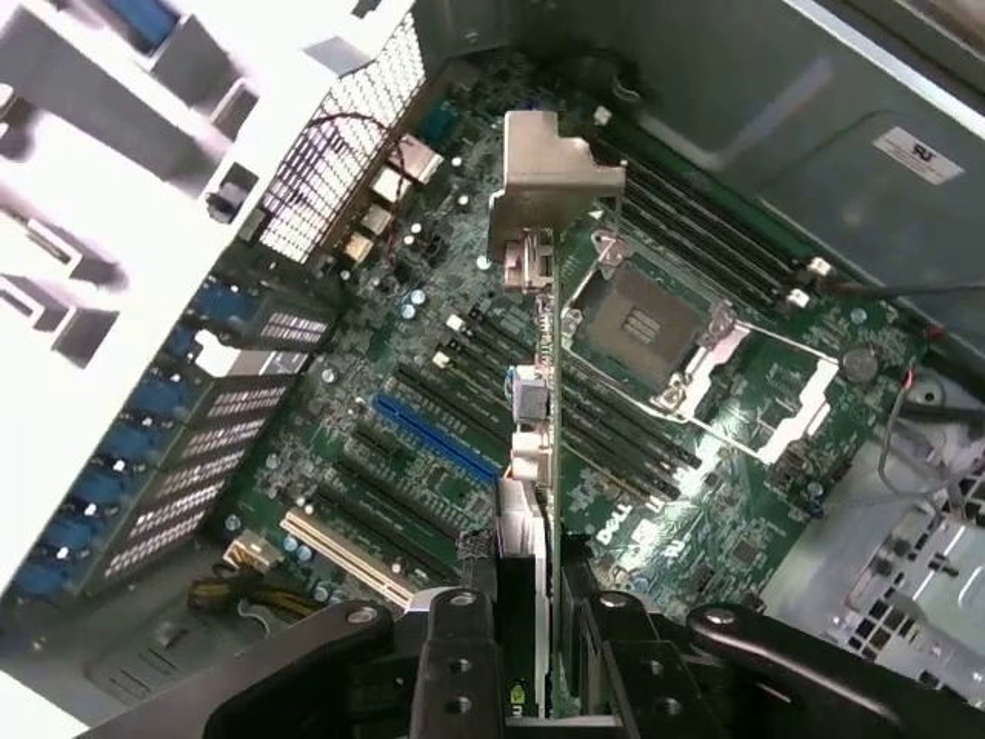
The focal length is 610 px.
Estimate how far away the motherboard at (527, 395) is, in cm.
34.7
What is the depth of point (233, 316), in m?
0.229
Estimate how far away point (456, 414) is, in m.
0.335
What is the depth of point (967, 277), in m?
0.283
